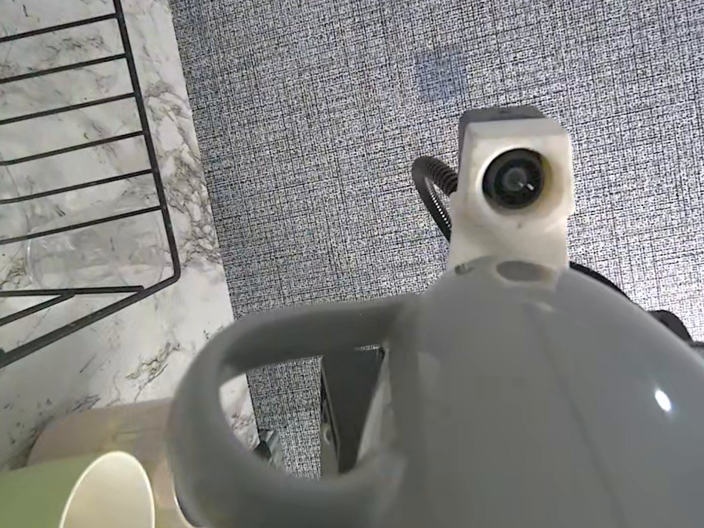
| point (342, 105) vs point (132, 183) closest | Point (132, 183). |
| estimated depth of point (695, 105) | 661 millimeters. |
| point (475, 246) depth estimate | 174 millimeters. |
